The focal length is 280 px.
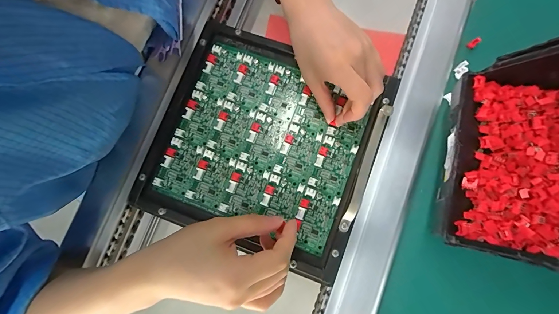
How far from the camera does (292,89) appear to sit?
1.038 ft

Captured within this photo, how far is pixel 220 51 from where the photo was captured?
1.068 ft

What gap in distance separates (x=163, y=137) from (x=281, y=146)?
0.132 metres

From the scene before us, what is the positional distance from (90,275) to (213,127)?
0.176 m

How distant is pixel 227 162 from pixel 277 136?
62mm

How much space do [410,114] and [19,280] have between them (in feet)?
1.268

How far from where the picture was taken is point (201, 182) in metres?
0.305

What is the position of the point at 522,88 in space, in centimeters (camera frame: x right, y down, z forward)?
(19.9, -5.6, 22.8)

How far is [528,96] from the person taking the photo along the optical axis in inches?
8.92

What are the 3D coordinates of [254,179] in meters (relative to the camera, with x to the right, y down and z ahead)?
(-0.027, 0.024, 0.303)

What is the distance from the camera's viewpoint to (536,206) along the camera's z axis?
217mm

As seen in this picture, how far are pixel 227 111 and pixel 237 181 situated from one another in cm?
8.1

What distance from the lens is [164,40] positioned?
0.310 meters

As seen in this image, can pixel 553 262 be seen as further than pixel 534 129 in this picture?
No

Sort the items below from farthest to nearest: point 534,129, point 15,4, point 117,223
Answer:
point 117,223, point 534,129, point 15,4

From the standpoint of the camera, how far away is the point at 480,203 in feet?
0.729

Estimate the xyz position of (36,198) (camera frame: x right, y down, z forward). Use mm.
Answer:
(-179, 31, 206)

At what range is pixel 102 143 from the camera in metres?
0.247

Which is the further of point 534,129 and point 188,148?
point 188,148

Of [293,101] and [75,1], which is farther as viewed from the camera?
[293,101]

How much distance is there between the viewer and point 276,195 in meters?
0.298

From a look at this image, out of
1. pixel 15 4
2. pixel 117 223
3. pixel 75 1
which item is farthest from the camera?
pixel 117 223

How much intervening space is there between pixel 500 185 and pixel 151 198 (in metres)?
0.323
